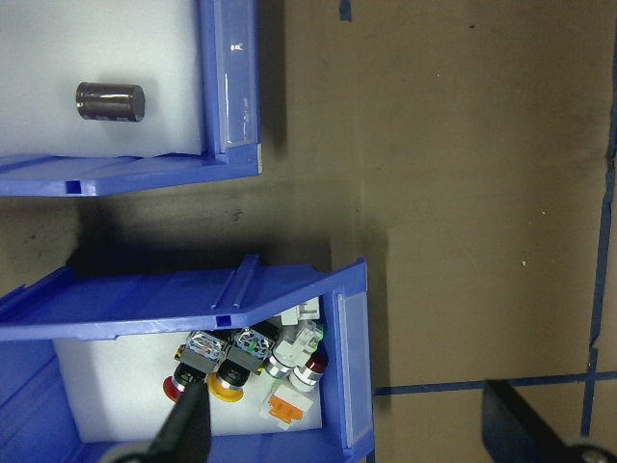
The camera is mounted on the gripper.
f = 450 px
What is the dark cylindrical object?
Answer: a capacitor, by its look
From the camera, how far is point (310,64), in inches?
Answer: 15.7 in
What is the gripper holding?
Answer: nothing
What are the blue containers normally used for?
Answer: storing small parts
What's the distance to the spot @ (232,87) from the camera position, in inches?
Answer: 13.5 in
